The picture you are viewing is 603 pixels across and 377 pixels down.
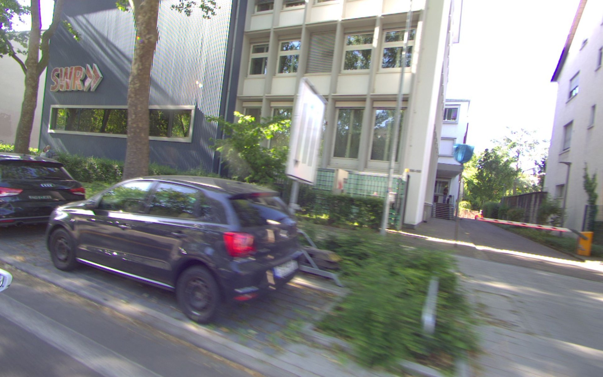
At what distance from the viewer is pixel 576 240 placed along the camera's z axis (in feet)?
47.8

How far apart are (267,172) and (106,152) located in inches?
525

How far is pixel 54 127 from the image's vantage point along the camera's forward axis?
22512 mm

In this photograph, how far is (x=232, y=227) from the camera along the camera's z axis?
3.15 m

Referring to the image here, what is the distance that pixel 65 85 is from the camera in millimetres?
21456

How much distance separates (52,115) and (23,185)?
871 inches

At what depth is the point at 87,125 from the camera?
810 inches

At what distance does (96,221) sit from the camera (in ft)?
12.8

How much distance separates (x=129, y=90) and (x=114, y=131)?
13264 millimetres

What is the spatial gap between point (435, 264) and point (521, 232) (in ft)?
67.9

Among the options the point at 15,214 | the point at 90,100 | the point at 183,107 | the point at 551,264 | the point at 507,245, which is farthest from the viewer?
the point at 90,100

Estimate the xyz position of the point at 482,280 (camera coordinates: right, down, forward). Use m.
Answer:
(3.63, 1.62, 6.26)

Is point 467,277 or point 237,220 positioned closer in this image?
point 237,220

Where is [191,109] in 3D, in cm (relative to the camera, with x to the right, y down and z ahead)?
(-596, -453, 1664)

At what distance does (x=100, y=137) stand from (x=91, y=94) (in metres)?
3.00

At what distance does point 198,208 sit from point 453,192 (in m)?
34.9

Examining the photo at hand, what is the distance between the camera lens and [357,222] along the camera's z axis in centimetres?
1028

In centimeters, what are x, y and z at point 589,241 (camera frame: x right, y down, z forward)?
(1098, 163, 1187)

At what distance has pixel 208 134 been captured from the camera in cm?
1618

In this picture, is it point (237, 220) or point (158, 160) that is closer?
point (237, 220)

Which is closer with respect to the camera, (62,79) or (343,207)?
(343,207)

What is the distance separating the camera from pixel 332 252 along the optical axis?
6.50 metres

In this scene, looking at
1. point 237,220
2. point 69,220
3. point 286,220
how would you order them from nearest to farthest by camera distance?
1. point 237,220
2. point 286,220
3. point 69,220
